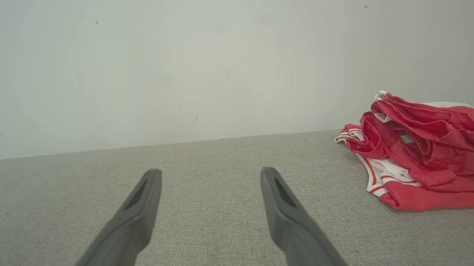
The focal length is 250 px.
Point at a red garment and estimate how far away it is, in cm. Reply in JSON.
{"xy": [470, 155], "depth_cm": 23.7}
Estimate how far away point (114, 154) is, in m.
0.445
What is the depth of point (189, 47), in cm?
56.6
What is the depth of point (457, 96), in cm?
56.5
